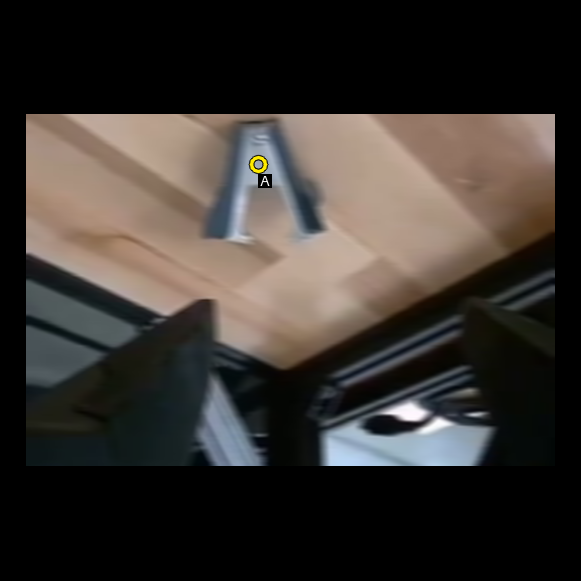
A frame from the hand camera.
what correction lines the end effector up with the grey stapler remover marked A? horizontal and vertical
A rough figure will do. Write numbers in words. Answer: Thirty millimetres to the left and thirteen millimetres up
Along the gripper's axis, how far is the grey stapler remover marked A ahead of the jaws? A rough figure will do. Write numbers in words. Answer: One hundred eleven millimetres
